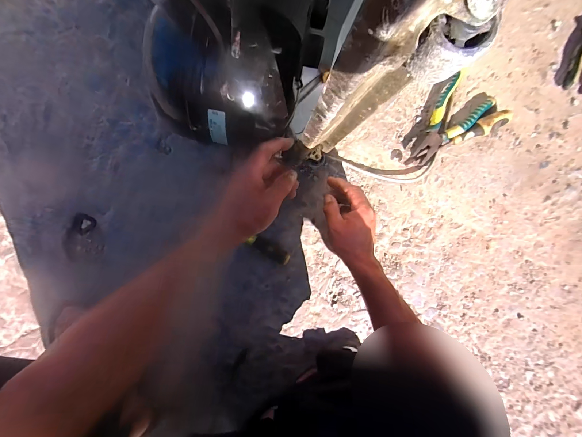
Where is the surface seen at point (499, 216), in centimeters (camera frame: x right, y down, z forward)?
(42.7, -0.4, 58.5)

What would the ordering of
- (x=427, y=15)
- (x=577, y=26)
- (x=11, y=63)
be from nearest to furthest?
(x=427, y=15)
(x=11, y=63)
(x=577, y=26)

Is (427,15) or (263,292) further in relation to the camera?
(263,292)

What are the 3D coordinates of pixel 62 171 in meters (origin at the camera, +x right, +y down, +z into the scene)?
(-0.420, -0.087, 0.525)

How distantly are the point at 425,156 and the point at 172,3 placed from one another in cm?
46.5

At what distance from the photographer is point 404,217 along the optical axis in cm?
56.7

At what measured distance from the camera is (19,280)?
1.742 feet

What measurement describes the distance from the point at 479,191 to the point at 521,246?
14.7 cm

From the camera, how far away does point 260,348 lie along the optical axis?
1.840 feet

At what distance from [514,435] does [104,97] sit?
1.074 meters

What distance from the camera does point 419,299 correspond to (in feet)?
1.884

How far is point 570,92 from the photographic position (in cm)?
58.8

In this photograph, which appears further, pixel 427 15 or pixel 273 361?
pixel 273 361

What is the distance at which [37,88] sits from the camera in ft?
1.694

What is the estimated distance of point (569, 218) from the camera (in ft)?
1.974

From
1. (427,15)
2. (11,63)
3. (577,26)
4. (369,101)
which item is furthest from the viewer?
(577,26)

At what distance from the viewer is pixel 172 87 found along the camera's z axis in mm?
338

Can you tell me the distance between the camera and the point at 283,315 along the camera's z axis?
0.565 m

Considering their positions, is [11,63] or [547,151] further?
[547,151]

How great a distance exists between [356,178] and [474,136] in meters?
0.242

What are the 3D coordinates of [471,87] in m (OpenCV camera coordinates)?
(0.360, -0.262, 0.570)

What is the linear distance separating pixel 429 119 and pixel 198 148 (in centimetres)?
44.6

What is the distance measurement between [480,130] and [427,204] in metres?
0.168
